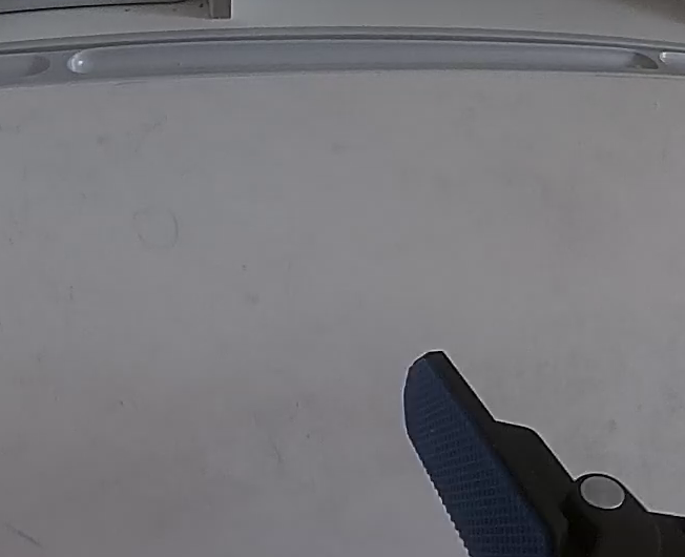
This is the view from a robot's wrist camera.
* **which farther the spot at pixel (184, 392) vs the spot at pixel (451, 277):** the spot at pixel (451, 277)
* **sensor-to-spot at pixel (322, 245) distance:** 26.7 cm
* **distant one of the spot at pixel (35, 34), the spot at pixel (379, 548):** the spot at pixel (35, 34)
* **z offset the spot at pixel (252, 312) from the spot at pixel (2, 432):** 5.2 cm
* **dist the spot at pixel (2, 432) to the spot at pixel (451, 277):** 18.1 cm
